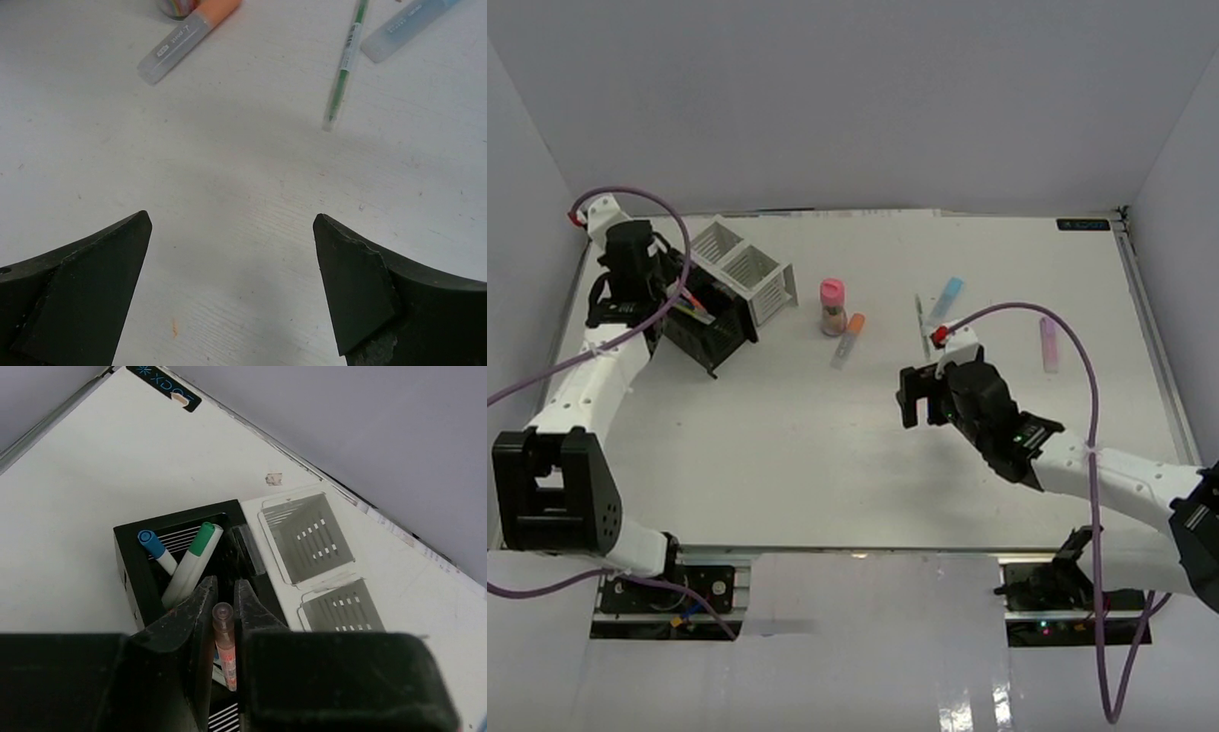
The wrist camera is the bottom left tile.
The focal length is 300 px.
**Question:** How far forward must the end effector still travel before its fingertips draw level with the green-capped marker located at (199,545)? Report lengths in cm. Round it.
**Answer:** 9 cm.

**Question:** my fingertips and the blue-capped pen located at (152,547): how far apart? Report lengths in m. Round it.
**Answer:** 0.10 m.

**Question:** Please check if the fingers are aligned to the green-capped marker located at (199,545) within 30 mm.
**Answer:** No.

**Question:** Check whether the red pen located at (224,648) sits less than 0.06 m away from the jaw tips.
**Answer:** Yes.

